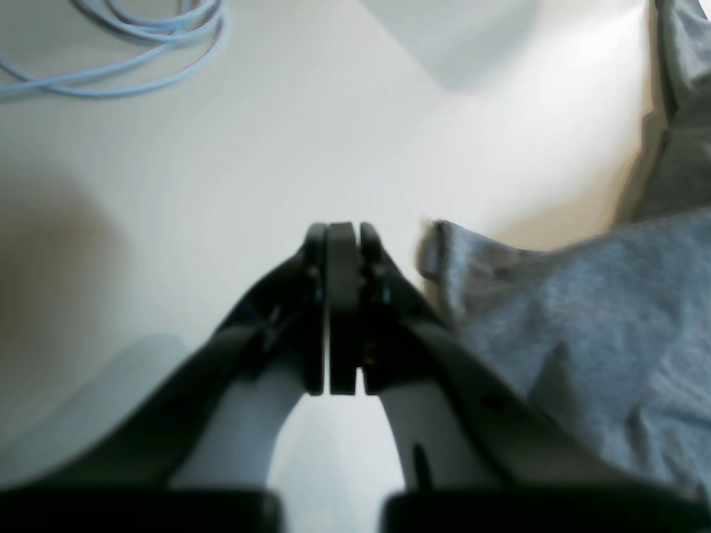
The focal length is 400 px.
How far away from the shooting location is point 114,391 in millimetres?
197

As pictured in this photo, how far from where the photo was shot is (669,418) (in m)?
0.258

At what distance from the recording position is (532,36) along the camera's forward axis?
0.345 m

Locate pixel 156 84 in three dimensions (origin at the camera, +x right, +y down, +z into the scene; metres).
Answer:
(-0.128, -0.117, 0.254)

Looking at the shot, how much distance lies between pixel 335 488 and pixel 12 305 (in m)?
0.192

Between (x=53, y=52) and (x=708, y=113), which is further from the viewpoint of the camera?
(x=708, y=113)

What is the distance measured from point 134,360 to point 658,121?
447 millimetres

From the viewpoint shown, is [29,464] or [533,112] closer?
[29,464]

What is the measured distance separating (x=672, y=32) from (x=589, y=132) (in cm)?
16.7

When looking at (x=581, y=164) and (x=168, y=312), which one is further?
(x=581, y=164)

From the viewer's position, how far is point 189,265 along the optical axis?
0.225 m

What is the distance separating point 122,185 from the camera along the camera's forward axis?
0.748 feet

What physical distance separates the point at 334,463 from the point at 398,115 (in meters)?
0.238

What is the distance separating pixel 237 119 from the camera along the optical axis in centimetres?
26.3

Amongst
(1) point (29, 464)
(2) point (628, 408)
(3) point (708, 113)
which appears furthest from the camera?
(3) point (708, 113)

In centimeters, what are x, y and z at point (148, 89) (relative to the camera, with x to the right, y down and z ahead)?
(-13.2, -11.3, 25.1)

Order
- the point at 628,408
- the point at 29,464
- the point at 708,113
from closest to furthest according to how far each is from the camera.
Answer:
the point at 29,464
the point at 628,408
the point at 708,113

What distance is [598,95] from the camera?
34.7cm

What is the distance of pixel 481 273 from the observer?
0.273 metres

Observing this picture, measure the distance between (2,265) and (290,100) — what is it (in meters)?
0.196

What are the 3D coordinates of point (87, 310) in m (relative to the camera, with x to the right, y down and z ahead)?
(-0.140, 0.023, 0.204)

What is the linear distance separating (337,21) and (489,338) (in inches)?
10.05

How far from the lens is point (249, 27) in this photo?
28.7 cm
